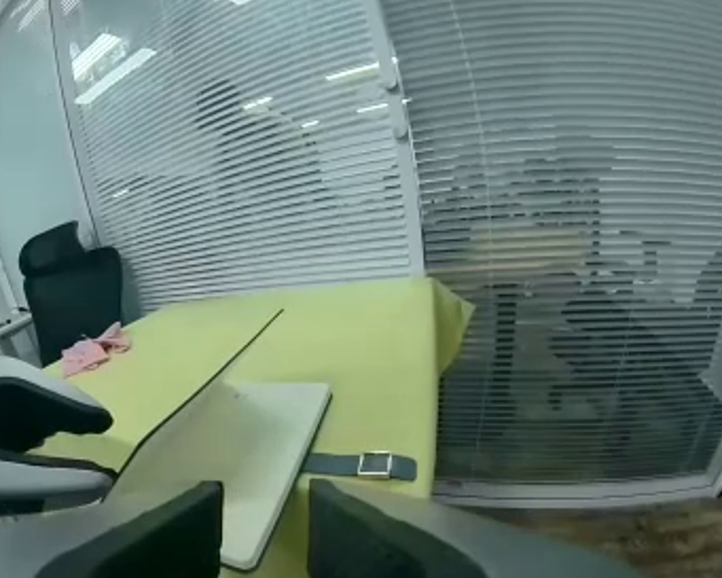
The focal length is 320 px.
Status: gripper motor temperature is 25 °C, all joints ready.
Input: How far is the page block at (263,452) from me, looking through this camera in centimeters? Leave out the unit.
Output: 23.3
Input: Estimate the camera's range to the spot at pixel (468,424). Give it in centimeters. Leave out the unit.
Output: 88.6
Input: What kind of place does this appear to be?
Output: It appears to be an office-like room with glass partitions and blinds.
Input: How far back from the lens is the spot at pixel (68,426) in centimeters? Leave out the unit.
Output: 14.7
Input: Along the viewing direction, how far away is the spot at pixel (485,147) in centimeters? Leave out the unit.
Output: 67.8
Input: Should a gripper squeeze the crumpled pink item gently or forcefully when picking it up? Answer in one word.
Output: Gently
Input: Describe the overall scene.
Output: A table draped in a yellow-green cover holds an open, book-like object with pale inner surfaces, a dark strap with a metal buckle and a crumpled pink cloth. A black chair stands at the far left, and glass partitions with horizontal blinds are behind the table. Parts of a gripper show along the left and bottom edges.
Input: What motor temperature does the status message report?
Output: 25 °C
